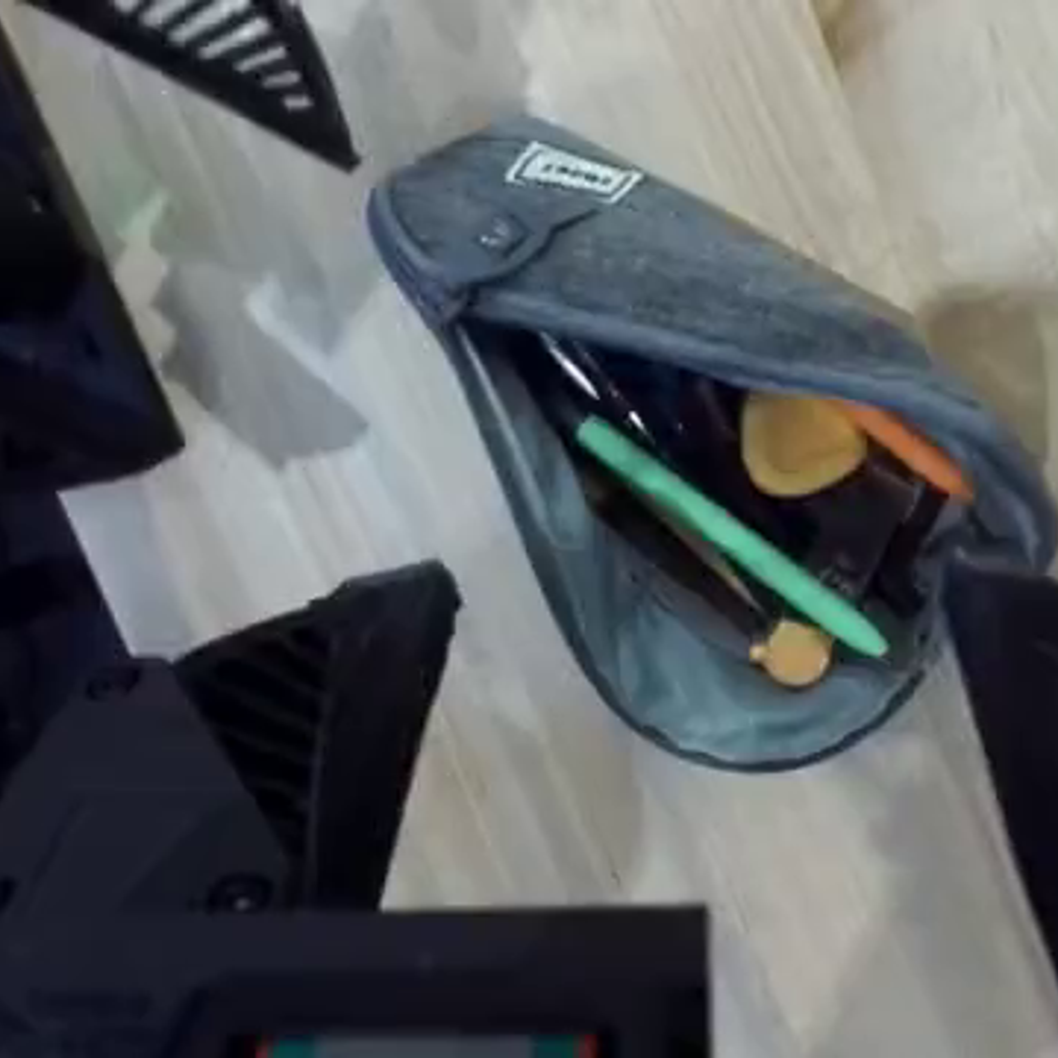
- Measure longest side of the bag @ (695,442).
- 217 mm
